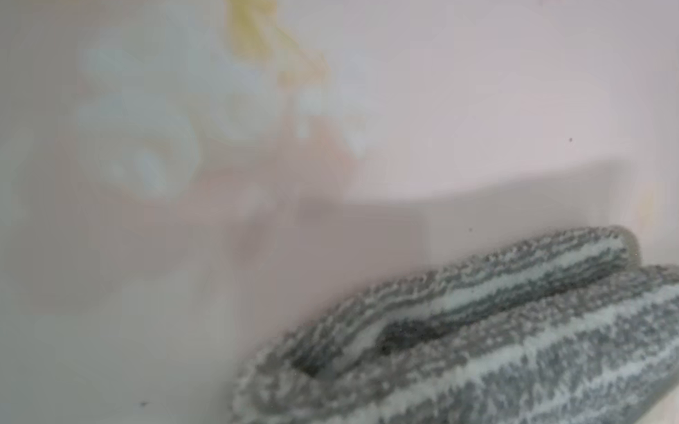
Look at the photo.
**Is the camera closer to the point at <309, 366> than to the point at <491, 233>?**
Yes

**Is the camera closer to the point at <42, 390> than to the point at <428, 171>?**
Yes

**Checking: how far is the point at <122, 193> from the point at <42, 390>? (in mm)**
32 millimeters

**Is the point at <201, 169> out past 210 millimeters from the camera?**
No

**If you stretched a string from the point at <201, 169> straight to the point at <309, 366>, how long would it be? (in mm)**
41 millimeters

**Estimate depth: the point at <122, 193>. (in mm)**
83 millimeters

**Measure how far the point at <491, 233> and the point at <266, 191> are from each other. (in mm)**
60 millimeters

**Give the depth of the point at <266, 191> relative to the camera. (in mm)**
92 millimeters

